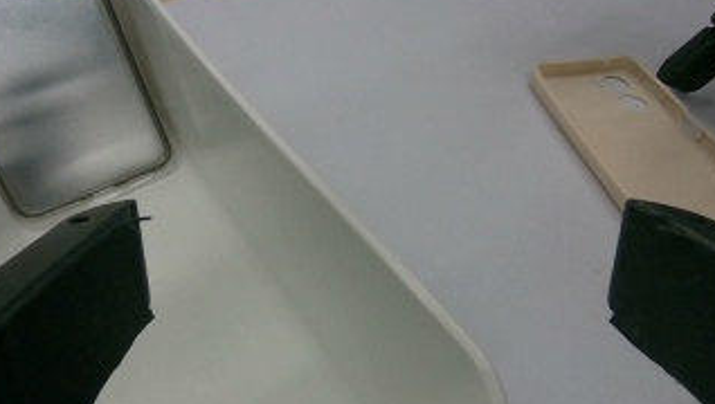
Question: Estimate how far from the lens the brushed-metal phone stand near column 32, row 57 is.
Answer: Approx. 21.8cm

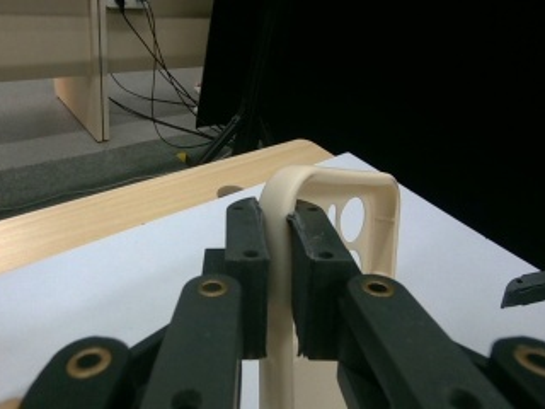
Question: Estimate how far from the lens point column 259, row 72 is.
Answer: Approx. 141.2cm

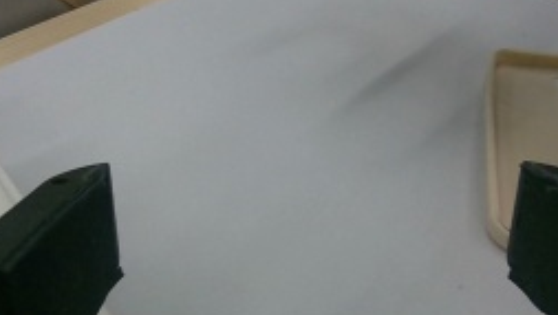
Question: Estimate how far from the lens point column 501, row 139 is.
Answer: Approx. 28.4cm

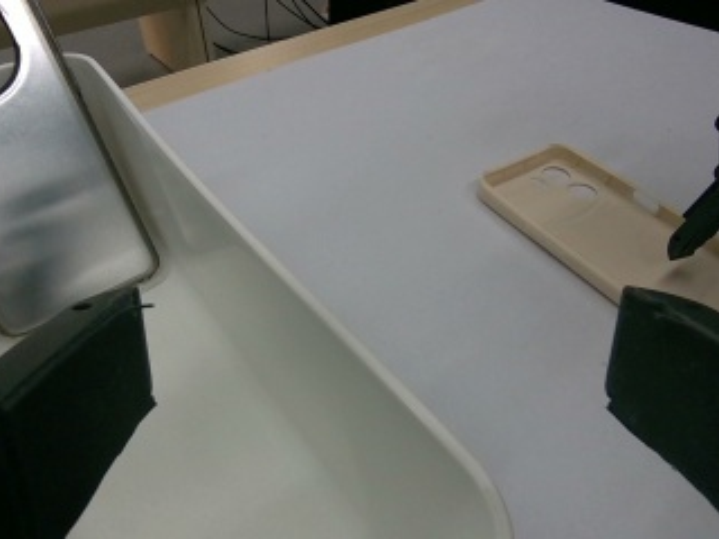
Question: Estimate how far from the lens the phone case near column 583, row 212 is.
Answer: Approx. 30.8cm

